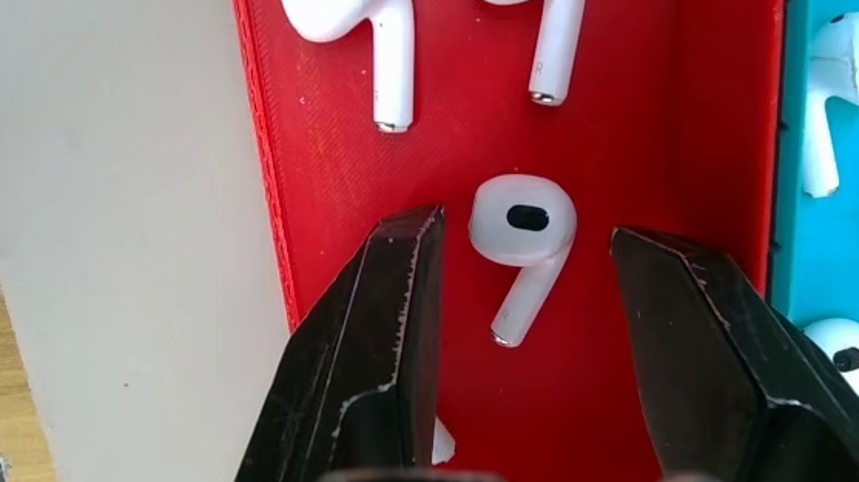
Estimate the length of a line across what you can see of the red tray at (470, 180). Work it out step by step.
Real size ≈ 7.7 cm
Opposite edges: (266, 180), (771, 180)
Size in the image = 771 − 266 = 505 px
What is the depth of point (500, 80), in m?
0.100
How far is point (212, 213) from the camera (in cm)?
10.5
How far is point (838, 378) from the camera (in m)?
0.066
